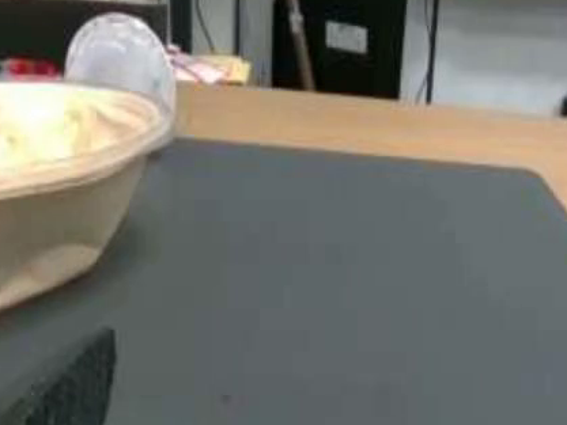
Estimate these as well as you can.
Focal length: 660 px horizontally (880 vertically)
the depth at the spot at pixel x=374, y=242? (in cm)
I'd say 45.8 cm.

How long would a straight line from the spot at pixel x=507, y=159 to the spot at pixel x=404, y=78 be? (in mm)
Roughly 2267 mm.

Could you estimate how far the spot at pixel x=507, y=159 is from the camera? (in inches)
The camera is 25.8 in from the spot at pixel x=507, y=159.

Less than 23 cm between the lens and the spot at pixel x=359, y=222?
No.

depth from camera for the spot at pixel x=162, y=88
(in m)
About 0.529 m from the camera.

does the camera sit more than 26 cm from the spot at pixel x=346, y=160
Yes.

